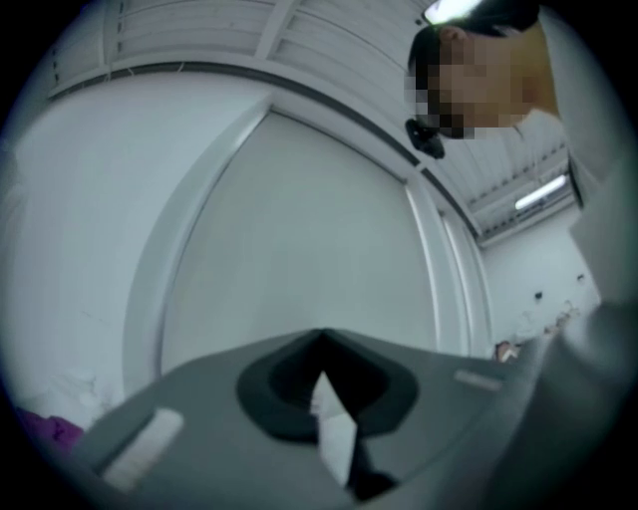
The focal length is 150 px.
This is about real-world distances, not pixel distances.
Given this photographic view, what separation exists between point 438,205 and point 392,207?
1.320 m

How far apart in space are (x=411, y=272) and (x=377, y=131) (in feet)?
4.635

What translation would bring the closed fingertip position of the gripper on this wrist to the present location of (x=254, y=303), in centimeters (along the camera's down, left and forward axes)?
(9.7, 21.0, 32.5)

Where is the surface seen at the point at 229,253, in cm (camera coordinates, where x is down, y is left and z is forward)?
(-0.5, 29.5, 45.0)

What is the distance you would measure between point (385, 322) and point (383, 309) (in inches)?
2.49

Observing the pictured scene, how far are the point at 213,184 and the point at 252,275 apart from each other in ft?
1.346

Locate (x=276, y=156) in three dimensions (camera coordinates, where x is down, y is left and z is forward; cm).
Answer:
(-52.8, 23.0, 70.5)

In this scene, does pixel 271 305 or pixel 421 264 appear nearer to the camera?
pixel 271 305

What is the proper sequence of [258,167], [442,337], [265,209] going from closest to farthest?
[265,209] < [258,167] < [442,337]

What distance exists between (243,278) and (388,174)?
1.575 m

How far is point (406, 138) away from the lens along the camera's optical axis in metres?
1.130

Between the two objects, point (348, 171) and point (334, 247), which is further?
point (348, 171)

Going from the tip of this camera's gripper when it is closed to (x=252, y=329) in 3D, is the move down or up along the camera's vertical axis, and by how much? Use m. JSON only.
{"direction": "down", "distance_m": 0.171}

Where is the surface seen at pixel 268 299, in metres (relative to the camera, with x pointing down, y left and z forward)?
(0.143, 0.164, 0.459)

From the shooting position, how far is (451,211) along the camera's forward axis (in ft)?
5.776

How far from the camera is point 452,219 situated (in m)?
1.728

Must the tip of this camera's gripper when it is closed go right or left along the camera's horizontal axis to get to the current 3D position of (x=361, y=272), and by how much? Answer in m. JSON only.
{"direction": "right", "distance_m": 0.188}

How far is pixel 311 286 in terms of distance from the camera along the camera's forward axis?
54.4 centimetres

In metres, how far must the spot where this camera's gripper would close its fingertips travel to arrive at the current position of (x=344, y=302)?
0.502

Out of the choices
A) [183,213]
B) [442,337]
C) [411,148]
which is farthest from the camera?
[411,148]

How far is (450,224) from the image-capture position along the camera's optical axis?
5.691 ft

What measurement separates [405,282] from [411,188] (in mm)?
1134

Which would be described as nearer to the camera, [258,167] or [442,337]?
[258,167]

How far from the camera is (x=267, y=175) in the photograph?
63.2 centimetres

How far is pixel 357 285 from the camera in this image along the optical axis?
646mm

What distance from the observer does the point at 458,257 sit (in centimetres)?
155.3

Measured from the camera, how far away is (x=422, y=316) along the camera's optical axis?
0.816 m
